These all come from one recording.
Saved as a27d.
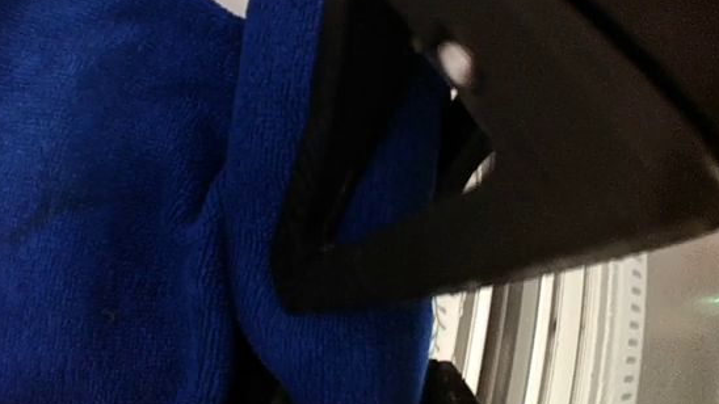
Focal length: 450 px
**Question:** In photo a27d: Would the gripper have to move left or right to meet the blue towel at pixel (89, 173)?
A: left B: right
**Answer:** A: left

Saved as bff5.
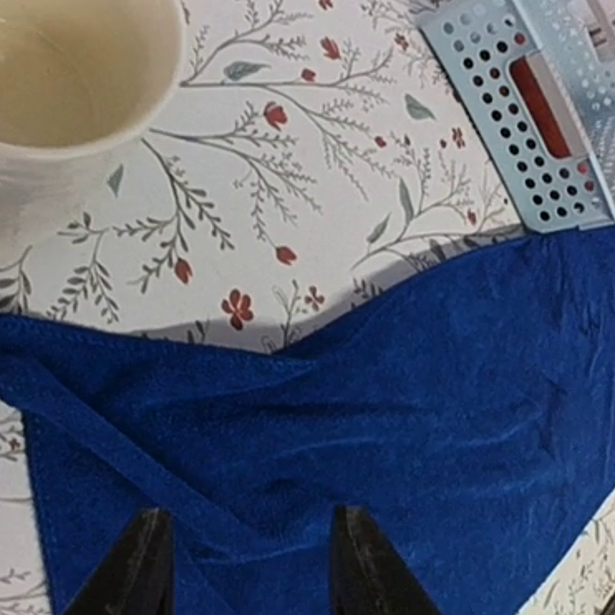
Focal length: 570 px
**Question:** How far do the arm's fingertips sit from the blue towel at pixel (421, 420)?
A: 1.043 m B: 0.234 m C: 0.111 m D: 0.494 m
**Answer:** B: 0.234 m

